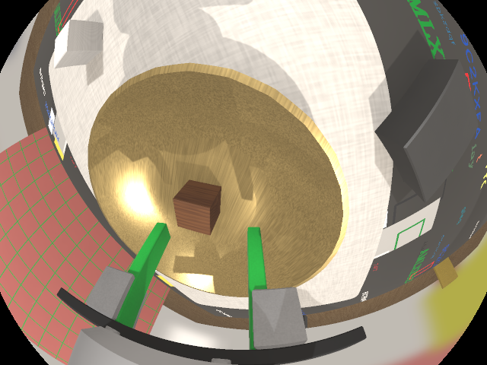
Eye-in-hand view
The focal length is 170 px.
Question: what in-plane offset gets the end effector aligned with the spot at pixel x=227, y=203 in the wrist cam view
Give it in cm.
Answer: Right by 1.1 centimeters / up by 0.5 centimeters.

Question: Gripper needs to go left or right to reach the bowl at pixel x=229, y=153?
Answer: Right.

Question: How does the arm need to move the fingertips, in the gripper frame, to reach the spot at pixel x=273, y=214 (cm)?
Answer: Right by 4.4 centimeters / up by 0.0 centimeters / forward by 1.9 centimeters.

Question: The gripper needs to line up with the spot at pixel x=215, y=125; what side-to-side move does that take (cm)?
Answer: Right by 0.8 centimeters.

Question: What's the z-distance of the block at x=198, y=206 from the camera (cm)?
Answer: 9.2 centimeters.

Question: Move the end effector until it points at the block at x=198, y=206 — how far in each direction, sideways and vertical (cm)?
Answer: Left by 0.3 centimeters / up by 1.8 centimeters.

